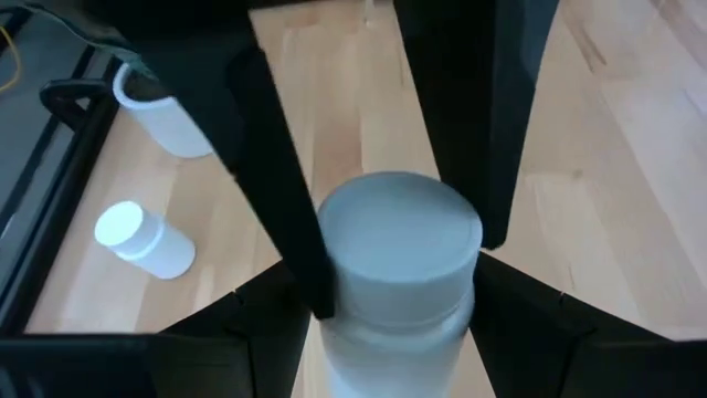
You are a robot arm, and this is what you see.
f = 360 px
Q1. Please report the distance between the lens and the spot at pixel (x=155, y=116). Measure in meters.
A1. 0.308 m

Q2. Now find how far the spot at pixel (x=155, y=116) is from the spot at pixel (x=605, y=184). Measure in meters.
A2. 0.379 m

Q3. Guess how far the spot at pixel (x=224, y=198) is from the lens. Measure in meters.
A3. 0.331 m

